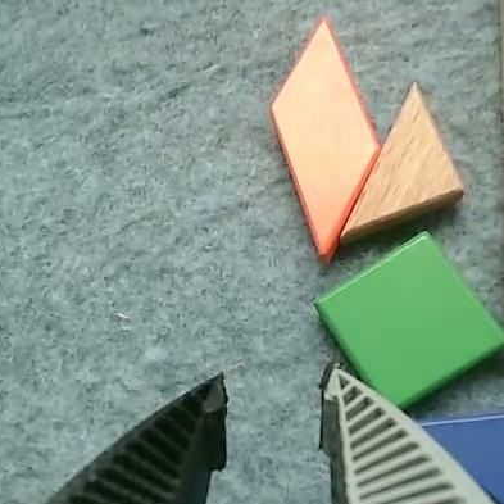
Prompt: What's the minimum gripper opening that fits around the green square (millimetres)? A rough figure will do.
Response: about 34 millimeters

